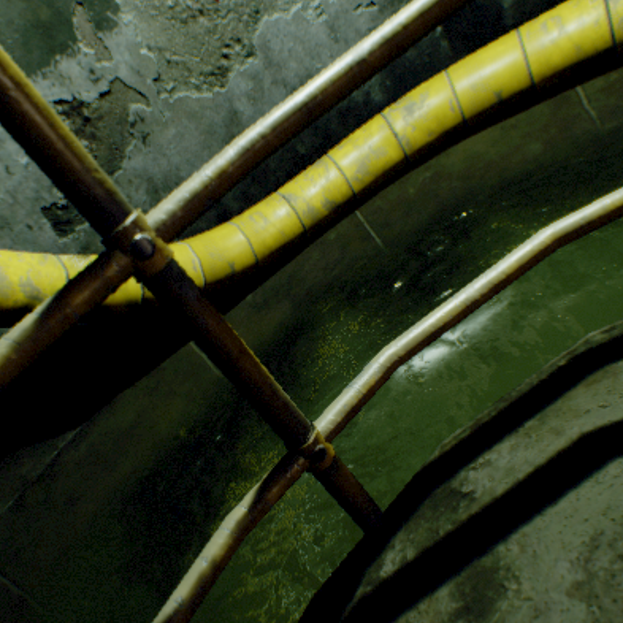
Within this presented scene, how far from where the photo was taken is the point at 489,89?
3.62m

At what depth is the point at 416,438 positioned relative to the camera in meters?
2.48

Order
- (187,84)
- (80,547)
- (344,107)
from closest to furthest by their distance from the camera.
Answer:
(80,547)
(187,84)
(344,107)

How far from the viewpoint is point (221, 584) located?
2388 mm

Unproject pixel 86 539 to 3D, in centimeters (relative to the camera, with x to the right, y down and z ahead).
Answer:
(-139, 141, 294)

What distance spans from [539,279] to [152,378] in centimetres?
267

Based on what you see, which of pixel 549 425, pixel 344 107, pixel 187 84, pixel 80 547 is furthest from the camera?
pixel 344 107

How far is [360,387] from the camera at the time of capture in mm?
941

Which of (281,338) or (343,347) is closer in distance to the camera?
(343,347)

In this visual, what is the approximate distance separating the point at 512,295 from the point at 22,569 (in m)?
3.34

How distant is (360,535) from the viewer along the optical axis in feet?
7.21

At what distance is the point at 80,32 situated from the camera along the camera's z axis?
3.43 meters

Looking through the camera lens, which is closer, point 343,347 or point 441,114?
point 343,347

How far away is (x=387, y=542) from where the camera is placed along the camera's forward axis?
0.96 m

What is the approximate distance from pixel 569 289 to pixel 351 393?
7.28ft

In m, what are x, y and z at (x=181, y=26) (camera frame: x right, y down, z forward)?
(-0.89, -1.91, 3.64)

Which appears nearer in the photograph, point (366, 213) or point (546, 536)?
point (546, 536)

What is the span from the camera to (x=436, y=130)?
3.79 meters

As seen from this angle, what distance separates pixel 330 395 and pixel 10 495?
228cm

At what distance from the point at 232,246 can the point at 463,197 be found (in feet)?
5.44

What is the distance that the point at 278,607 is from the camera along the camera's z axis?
212 cm

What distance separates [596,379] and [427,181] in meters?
3.11

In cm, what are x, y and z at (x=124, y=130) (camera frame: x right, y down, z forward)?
(-132, -125, 369)
